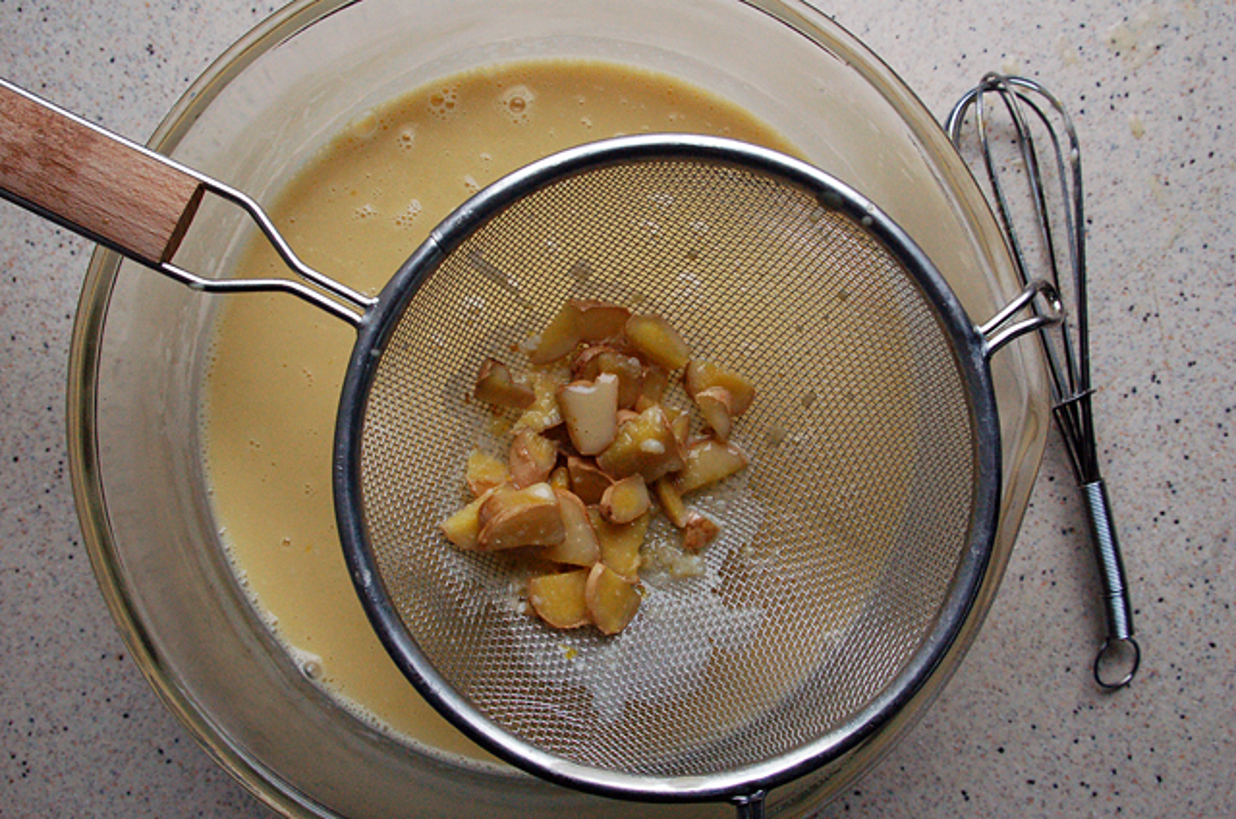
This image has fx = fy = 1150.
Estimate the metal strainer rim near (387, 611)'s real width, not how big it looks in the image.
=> approximately 17.5cm
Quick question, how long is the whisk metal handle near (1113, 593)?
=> approximately 6.3cm
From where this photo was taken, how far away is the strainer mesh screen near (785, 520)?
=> approximately 34.5cm
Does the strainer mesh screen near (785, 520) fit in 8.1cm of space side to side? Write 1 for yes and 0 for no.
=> 0
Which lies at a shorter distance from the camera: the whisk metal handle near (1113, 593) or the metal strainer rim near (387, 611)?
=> the metal strainer rim
